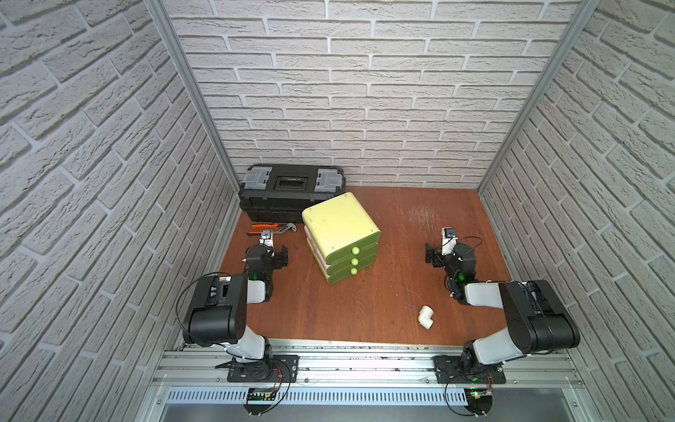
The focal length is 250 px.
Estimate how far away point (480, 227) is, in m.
1.089
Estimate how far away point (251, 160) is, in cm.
114.4
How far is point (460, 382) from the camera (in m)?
0.732
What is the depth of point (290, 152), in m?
1.119
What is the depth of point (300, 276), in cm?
95.1
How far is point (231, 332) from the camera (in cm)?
45.3
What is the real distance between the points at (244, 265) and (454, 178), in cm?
100.3
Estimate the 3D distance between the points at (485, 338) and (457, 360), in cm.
20.3
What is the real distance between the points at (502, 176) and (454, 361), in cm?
77.7
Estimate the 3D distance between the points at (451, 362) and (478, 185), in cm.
83.1
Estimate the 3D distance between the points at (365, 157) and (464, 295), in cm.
68.9
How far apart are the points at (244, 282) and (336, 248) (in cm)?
31.0
